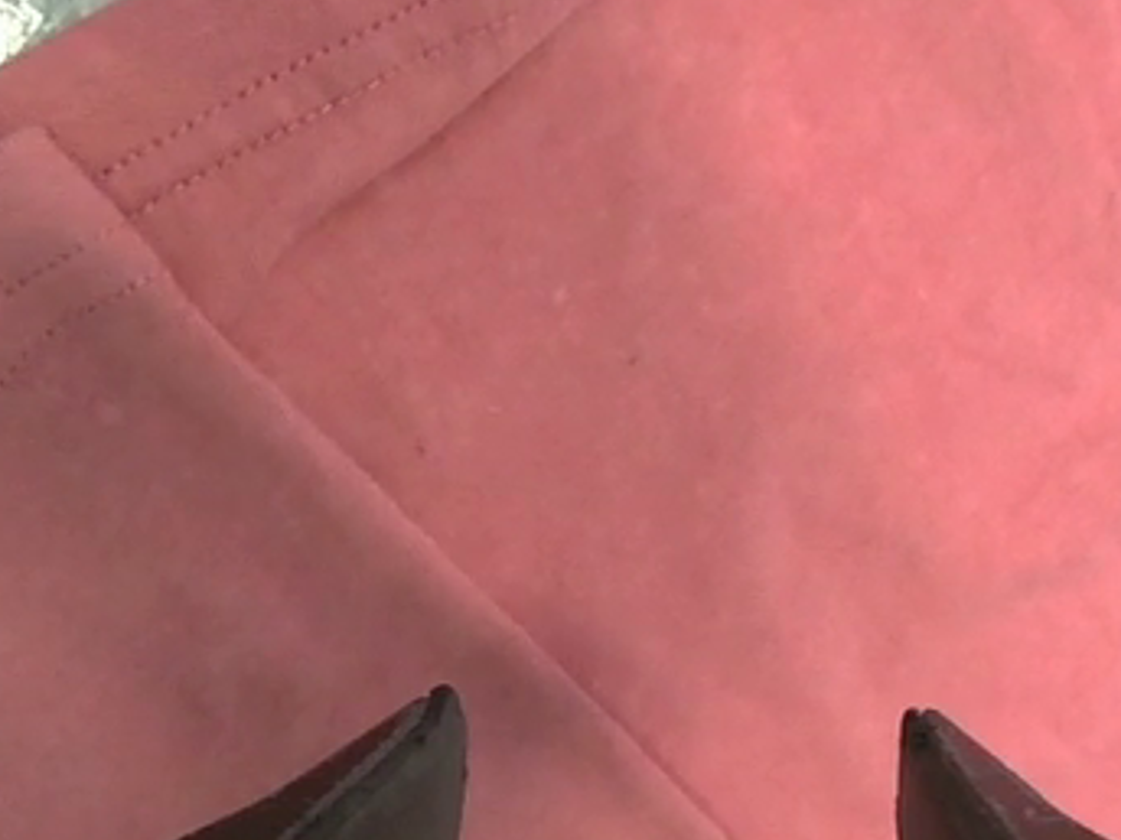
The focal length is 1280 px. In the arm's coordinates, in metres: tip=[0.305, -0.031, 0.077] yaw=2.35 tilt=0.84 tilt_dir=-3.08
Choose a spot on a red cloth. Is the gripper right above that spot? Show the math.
Red cloth: at (715, 281)
Spot straight below the gripper: (445, 593)
Error right in the image ~ 0.050 m
Error up in the image ~ 0.046 m
Image right, in the arm's axes = (cos(yaw), sin(yaw)) = (cos(2.35), sin(2.35)) = (-0.703, 0.711)
Image up, in the arm's axes = (-sin(yaw), cos(yaw)) = (-0.711, -0.703)
Move = error right * image right + error up * image up = 0.050 * (-0.703, 0.711) + 0.046 * (-0.711, -0.703) = (-0.068, 0.003) m
New position = tip + move = (0.305, -0.031) + (-0.068, 0.003) = (0.237, -0.028) m
Distance to move = sqrt((-0.068)**2 + 0.003**2) = 0.068 m
Lined up (within 0.02 m)? 0.068 >= 0.02, so no
